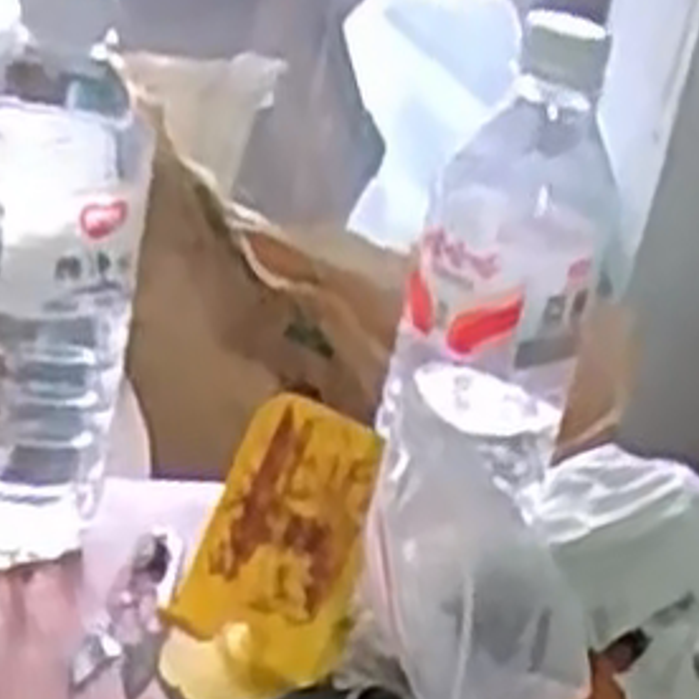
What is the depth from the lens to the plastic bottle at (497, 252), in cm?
68.0
